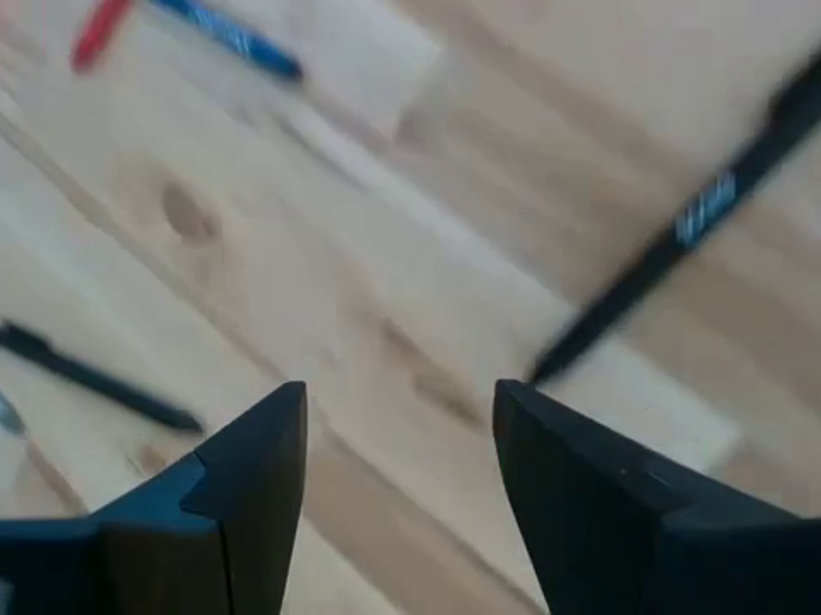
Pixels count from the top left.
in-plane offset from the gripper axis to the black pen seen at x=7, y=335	0.19 m left and 0.06 m down
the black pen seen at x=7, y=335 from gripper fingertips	0.25 m
